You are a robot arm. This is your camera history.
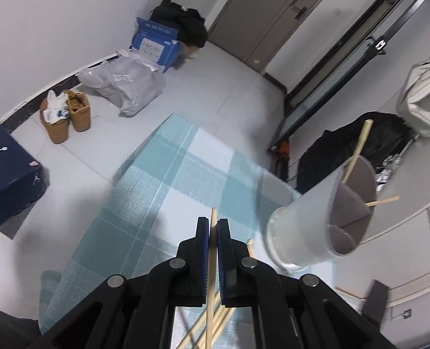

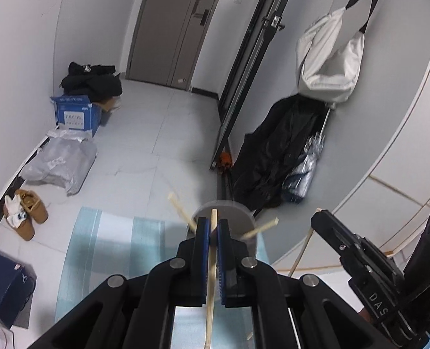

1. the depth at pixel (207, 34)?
Around 187.5 centimetres.
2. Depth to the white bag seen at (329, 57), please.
Around 42.4 centimetres.
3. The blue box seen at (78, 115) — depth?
Around 99.9 centimetres.
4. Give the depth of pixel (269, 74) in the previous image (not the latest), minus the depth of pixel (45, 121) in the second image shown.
136.3 centimetres.
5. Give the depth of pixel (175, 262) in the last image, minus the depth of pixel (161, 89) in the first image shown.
-89.0 centimetres.
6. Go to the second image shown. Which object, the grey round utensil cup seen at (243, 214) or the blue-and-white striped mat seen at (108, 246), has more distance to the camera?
The blue-and-white striped mat.
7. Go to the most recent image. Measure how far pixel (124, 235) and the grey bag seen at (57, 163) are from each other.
Around 70.8 centimetres.
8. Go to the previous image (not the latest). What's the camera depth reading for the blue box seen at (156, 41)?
Around 95.2 centimetres.
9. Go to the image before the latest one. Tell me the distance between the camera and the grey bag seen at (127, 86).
Around 73.0 centimetres.
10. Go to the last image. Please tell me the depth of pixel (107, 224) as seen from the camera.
Around 36.5 centimetres.
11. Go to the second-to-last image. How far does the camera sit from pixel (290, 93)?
Around 200.8 centimetres.
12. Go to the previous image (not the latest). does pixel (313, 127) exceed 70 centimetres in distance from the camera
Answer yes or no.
Yes.
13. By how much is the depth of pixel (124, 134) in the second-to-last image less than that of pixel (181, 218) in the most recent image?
19.6 centimetres.
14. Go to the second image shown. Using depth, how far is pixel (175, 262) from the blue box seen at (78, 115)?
Around 132.2 centimetres.
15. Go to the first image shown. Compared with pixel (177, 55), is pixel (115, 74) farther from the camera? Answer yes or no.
No.
